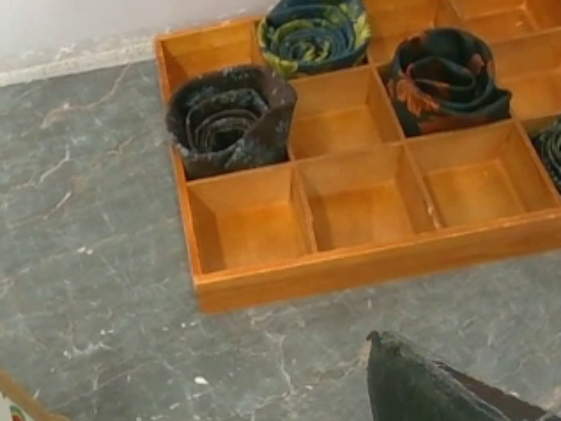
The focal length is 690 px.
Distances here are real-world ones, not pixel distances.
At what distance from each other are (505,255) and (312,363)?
6.40 inches

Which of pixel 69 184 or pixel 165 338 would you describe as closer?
pixel 165 338

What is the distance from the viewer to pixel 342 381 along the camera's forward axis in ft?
1.562

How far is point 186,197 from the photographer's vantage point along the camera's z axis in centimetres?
51.1

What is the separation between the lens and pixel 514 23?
0.673 m

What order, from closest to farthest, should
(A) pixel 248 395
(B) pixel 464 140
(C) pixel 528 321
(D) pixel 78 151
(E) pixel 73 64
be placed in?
(A) pixel 248 395 < (C) pixel 528 321 < (B) pixel 464 140 < (D) pixel 78 151 < (E) pixel 73 64

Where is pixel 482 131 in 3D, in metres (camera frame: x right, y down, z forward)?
(0.146, -0.057, 0.544)

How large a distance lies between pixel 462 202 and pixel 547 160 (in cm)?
6.6

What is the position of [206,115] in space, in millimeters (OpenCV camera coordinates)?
(-61, -76, 563)

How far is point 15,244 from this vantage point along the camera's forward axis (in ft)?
1.792

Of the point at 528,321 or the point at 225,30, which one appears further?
the point at 225,30

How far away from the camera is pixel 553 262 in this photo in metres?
0.530

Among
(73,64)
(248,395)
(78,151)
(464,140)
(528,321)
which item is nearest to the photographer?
(248,395)

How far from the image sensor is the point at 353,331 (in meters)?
0.498

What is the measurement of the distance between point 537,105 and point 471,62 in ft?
0.266

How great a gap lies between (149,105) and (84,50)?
9.0 cm

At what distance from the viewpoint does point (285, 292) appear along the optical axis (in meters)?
0.506

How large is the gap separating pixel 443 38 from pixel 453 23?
0.213 feet

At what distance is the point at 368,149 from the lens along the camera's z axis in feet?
1.758

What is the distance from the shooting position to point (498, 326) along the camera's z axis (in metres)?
0.500

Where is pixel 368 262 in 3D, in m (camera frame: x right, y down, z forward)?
(0.060, 0.037, 0.494)

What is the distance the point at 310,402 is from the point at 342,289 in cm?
9.1

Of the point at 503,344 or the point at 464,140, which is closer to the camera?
the point at 503,344
